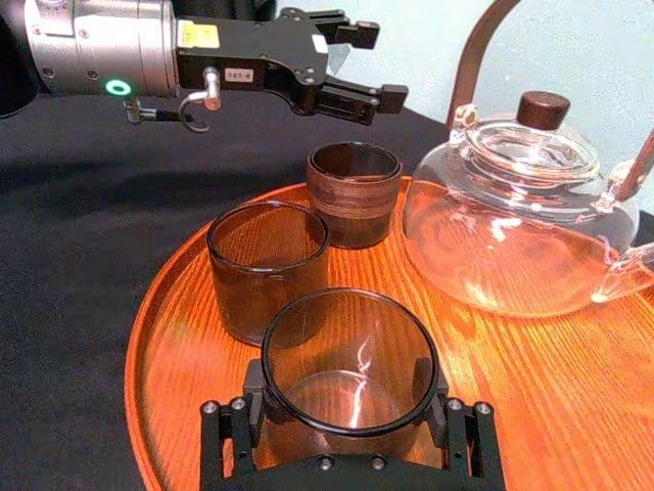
Looking at this photo, what's the depth of the small white label at (237, 74)?

26.7 cm

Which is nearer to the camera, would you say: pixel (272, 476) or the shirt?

not in the image

what depth is pixel (597, 473) at

18.1 cm

